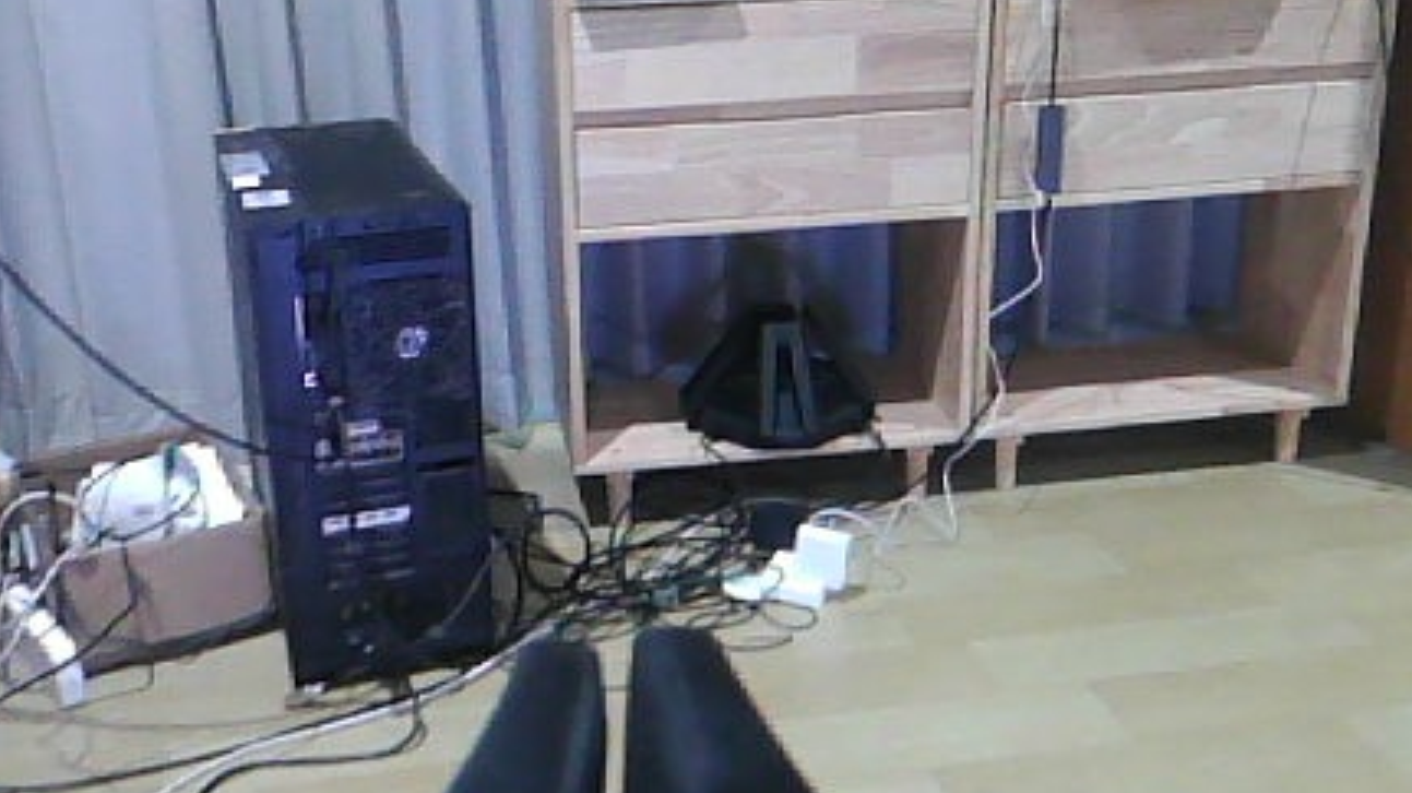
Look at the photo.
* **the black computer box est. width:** 0.8 ft
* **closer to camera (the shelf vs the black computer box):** the black computer box
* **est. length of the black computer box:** 2.4 ft
